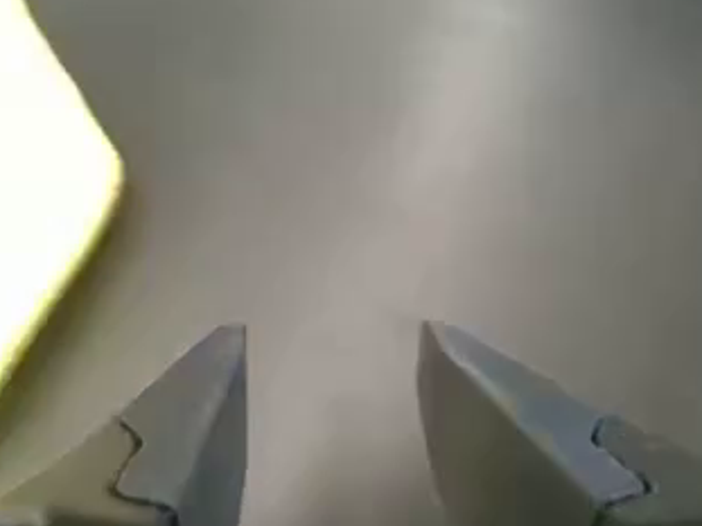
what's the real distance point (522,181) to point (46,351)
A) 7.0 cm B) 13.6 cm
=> B
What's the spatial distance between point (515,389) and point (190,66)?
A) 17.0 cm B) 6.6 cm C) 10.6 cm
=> A
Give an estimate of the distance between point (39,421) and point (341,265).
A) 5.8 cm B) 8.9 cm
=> B
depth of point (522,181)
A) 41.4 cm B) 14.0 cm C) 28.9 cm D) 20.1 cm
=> D
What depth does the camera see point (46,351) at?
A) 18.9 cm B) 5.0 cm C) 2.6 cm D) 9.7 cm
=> A
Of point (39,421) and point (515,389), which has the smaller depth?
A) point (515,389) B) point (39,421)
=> A
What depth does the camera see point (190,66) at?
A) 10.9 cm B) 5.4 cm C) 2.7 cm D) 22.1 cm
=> D
